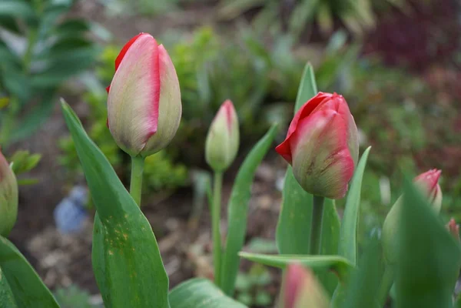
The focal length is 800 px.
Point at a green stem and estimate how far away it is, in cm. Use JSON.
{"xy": [217, 225], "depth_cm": 52.0}
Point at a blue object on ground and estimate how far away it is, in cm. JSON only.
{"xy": [71, 211], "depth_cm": 83.9}
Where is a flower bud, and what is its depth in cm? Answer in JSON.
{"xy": [143, 98], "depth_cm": 38.3}
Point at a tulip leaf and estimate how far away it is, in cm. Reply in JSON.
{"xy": [294, 192], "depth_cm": 45.6}
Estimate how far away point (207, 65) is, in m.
1.071
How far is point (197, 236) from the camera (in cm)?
88.2
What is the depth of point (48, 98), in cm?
85.3
